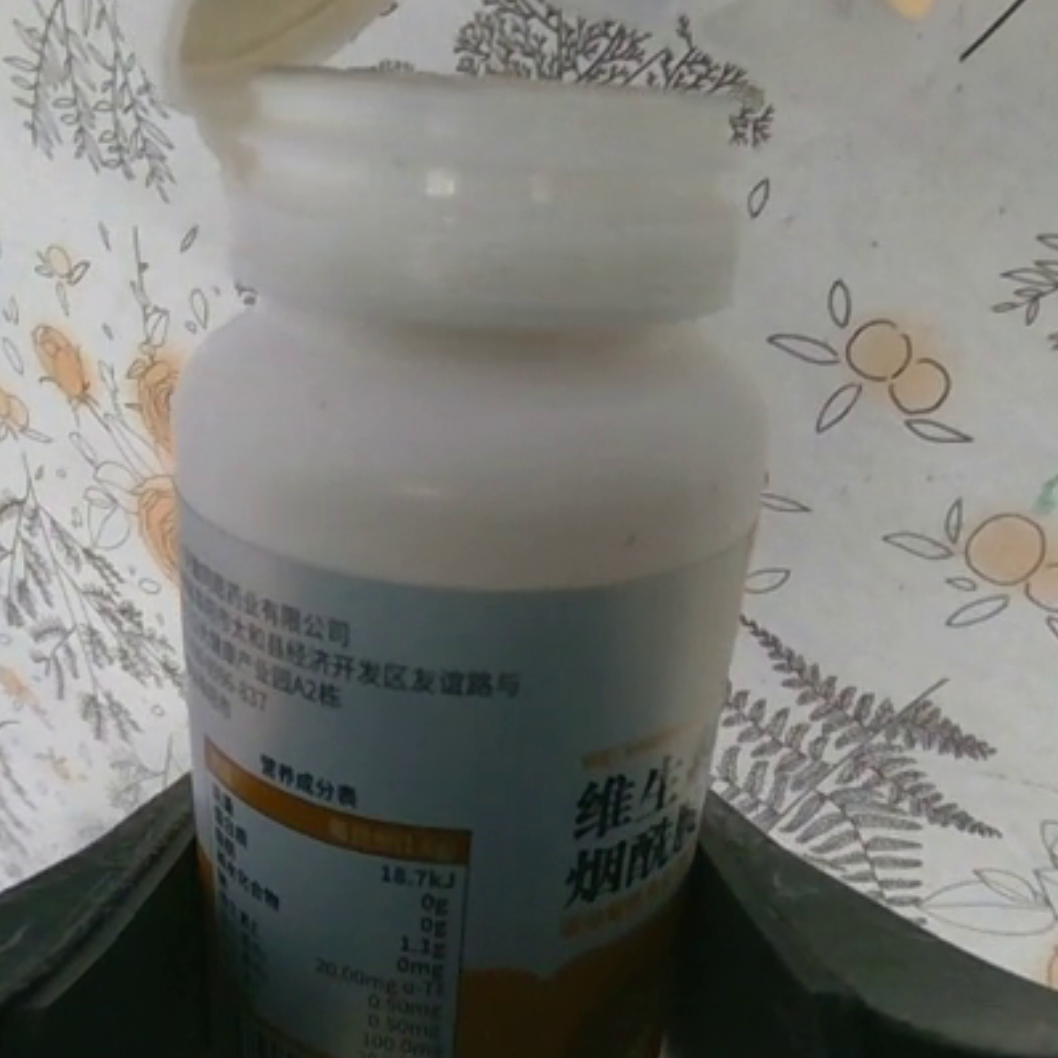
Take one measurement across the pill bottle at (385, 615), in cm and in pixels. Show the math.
Physical span ≈ 4.6 cm
Edge pixels: (183, 618), (737, 611)
Span in pixels = √((737 − 183)² + (618 − 611)²) = 554 px
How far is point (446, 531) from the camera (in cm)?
7.9
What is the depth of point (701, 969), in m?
0.11
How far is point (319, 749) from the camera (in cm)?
8.9
